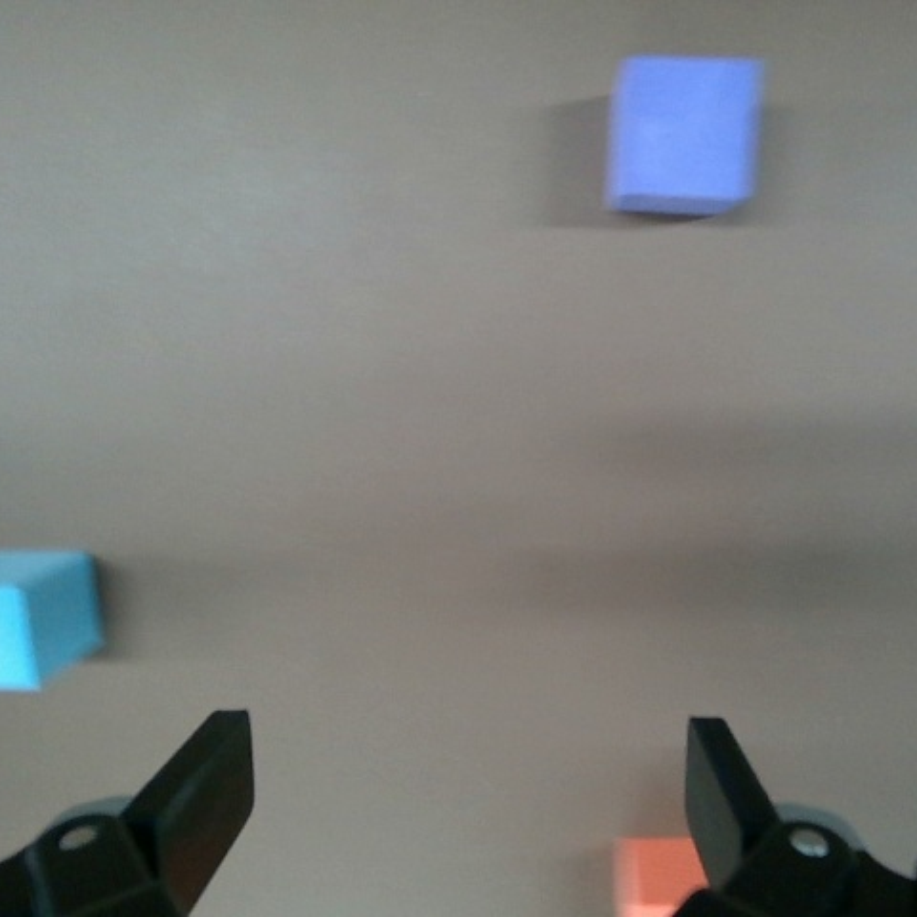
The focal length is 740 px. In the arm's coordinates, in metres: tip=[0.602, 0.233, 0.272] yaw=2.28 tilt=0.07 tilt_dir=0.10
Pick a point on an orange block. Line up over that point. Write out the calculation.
Orange block: pixel (658, 870)
Where the gripper would land: (521, 480)
Gap right in the image ~ 0.083 m
Gap up in the image ~ -0.245 m
Image right, in the arm's axes = (cos(yaw), sin(yaw)) = (cos(2.28), sin(2.28)) = (-0.651, 0.759)
Image up, in the arm's axes = (-sin(yaw), cos(yaw)) = (-0.759, -0.651)
Move = gap right * image right + gap up * image up = 0.083 * (-0.651, 0.759) + (-0.245) * (-0.759, -0.651) = (0.132, 0.222) m
Goal = tip + move = (0.602, 0.233) + (0.132, 0.222) = (0.734, 0.455) m
Length of the move = sqrt(0.132**2 + 0.222**2) = 0.258 m
Lined up before moving (within 0.02 m)? 0.258 >= 0.02, so no
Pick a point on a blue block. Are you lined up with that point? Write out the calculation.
Blue block: pixel (8, 619)
Where the gripper would land: (521, 480)
Gap right in the image ~ -0.276 m
Gap up in the image ~ -0.064 m
Image right, in the arm's axes = (cos(yaw), sin(yaw)) = (cos(2.28), sin(2.28)) = (-0.651, 0.759)
Image up, in the arm's axes = (-sin(yaw), cos(yaw)) = (-0.759, -0.651)
Move = gap right * image right + gap up * image up = -0.276 * (-0.651, 0.759) + (-0.064) * (-0.759, -0.651) = (0.228, -0.168) m
Goal = tip + move = (0.602, 0.233) + (0.228, -0.168) = (0.830, 0.065) m
Length of the move = sqrt(0.228**2 + (-0.168)**2) = 0.283 m
Lined up (within 0.02 m)? 0.283 >= 0.02, so no
